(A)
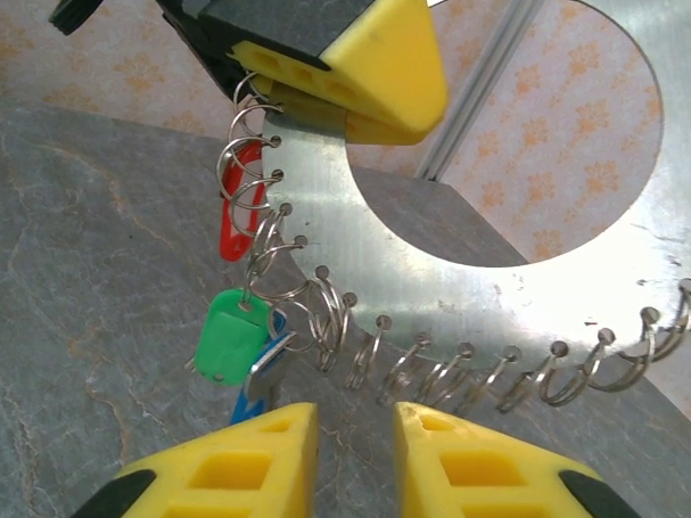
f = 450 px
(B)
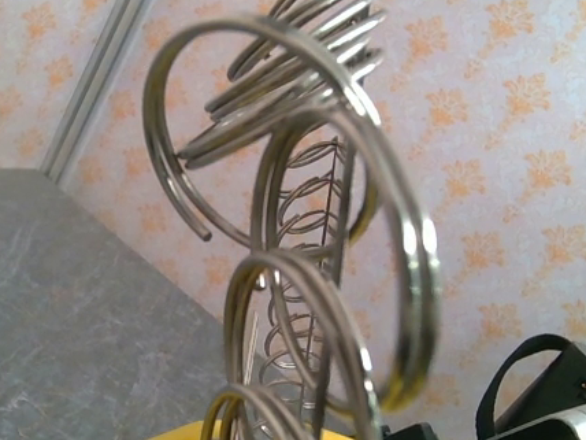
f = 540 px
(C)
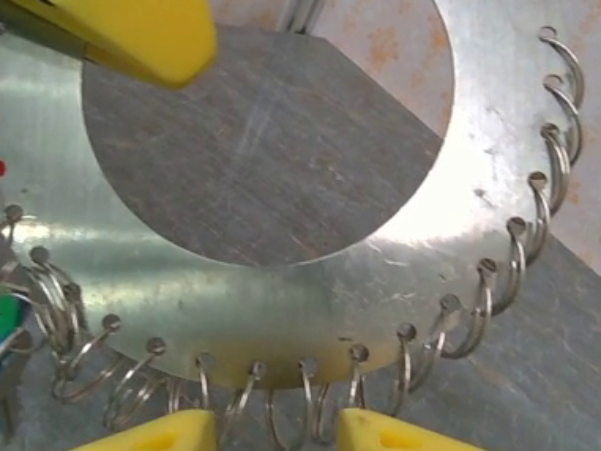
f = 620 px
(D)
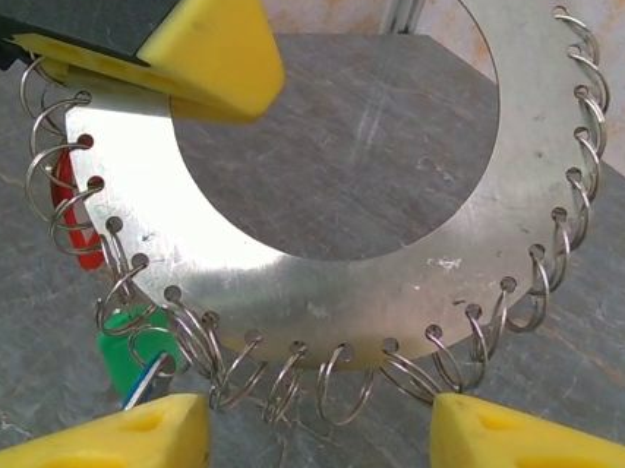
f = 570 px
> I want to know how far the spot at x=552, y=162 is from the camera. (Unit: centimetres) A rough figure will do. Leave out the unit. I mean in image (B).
69
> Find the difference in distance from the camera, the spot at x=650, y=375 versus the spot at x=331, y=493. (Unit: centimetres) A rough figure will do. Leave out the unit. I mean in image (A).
29
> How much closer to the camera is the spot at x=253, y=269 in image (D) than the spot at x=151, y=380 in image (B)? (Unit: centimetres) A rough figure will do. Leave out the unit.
42
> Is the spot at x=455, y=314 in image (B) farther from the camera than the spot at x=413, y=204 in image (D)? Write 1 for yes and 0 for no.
1
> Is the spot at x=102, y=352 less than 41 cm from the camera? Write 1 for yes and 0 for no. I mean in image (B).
0
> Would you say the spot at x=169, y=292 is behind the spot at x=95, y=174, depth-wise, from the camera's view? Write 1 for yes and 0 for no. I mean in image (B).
0
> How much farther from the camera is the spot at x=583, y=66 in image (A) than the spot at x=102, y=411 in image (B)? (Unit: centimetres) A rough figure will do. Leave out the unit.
18
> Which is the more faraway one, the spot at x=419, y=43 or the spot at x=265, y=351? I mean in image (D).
spot at x=419, y=43
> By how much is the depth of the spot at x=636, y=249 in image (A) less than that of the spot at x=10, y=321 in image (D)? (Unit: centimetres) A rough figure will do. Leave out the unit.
19
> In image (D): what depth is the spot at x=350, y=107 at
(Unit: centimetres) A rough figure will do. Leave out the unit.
56
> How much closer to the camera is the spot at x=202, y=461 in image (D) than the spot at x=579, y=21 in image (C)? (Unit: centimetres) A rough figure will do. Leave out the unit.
52
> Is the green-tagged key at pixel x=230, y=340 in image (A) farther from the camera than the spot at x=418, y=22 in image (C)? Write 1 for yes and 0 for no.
0
